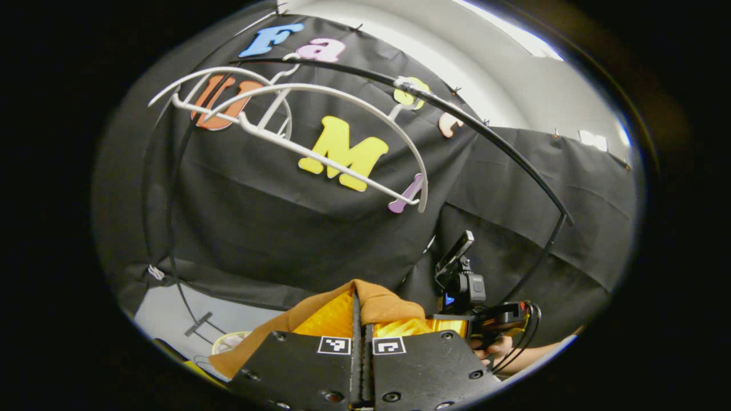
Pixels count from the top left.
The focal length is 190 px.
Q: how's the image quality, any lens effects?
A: Fairly sharp, strong fisheye with dark corners
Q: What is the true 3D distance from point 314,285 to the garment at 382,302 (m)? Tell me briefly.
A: approx 0.96 meters
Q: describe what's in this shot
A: A fisheye wrist view of a black gripper with two square markers at brown and orange fabric, with a white wire rack and black frame above and colourful letters on a black cloth backdrop.
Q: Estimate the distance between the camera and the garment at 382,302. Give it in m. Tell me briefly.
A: It's 0.10 meters away.
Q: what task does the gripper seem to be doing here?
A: It seems to be handling a brown and orange piece of fabric, possibly to hang it on the rack.
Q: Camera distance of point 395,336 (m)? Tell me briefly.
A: It's about 0.07 meters away.
